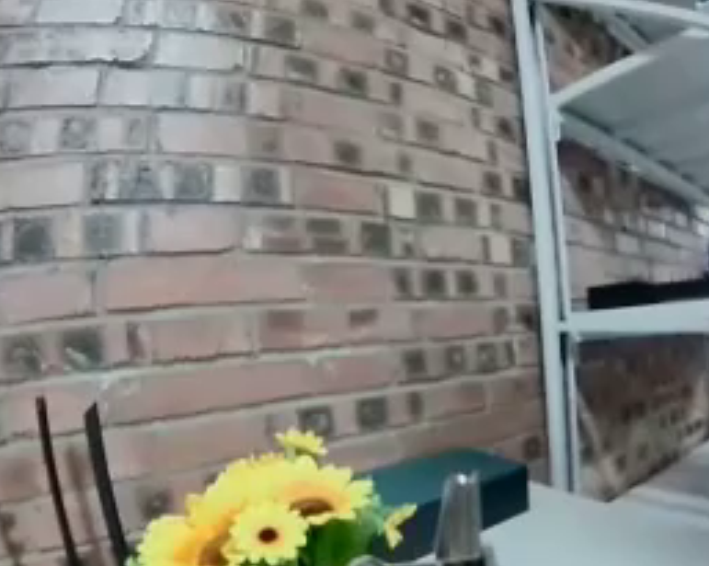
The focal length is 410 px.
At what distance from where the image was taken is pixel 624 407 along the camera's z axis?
30.63 inches

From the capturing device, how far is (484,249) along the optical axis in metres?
0.673

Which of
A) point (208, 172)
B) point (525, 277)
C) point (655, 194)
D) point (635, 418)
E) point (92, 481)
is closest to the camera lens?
point (92, 481)

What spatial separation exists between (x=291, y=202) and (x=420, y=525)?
0.420 m

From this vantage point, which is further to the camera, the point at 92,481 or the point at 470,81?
the point at 470,81

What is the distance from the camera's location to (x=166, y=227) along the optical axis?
19.54 inches

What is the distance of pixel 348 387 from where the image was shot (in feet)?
1.783

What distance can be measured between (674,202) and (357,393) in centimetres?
111.2

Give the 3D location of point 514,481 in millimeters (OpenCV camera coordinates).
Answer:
(190, 242, 444)

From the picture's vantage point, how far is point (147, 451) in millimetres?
439

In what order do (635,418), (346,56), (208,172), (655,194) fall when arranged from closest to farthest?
1. (208,172)
2. (346,56)
3. (635,418)
4. (655,194)

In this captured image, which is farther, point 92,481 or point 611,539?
point 92,481

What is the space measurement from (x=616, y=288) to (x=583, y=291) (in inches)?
7.12

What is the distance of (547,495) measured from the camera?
477 millimetres

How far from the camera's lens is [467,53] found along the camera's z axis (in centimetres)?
73.0

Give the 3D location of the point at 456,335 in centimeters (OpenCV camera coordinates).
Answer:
(15.5, 7.8, 62.6)

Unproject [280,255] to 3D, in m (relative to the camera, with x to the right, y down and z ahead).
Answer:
(-0.092, -0.035, 0.542)

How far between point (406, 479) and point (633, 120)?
32.32 inches

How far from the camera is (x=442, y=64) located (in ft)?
2.301

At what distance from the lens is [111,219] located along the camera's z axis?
47.4cm

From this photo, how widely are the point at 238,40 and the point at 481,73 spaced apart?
1.370ft

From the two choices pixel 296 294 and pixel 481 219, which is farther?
pixel 481 219

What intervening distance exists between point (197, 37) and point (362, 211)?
12.57 inches
